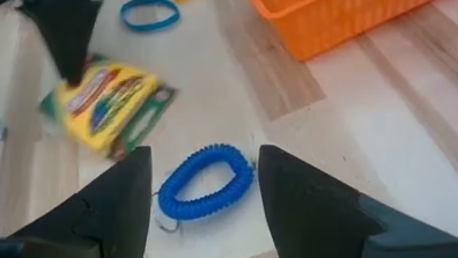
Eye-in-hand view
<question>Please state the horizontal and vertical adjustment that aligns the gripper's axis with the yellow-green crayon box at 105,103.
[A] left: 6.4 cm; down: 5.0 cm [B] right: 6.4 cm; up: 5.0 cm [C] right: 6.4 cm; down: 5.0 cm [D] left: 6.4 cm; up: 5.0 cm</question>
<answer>[A]</answer>
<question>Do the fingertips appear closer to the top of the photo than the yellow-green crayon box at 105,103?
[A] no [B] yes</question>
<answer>[A]</answer>
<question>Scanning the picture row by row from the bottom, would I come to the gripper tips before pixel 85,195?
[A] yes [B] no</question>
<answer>[B]</answer>
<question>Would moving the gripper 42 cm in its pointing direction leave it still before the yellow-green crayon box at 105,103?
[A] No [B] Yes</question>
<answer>[A]</answer>
